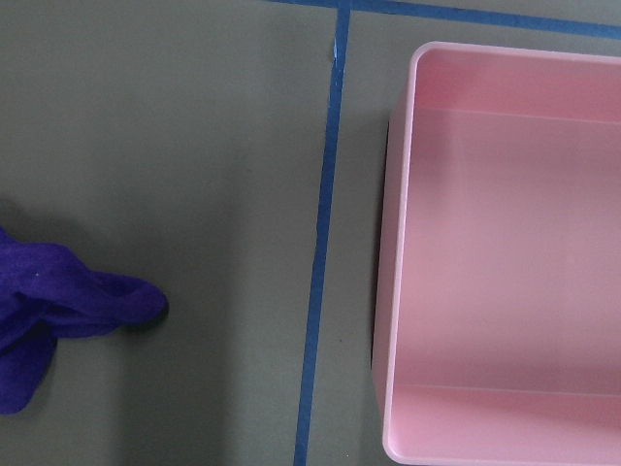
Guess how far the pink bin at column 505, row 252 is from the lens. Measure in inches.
14.1 in, roughly.
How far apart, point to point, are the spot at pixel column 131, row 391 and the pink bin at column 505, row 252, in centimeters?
My estimate is 31.8 cm.
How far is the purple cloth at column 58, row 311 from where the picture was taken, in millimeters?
The camera is 336 mm from the purple cloth at column 58, row 311.
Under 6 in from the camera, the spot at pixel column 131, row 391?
No
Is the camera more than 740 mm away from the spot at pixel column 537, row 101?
No
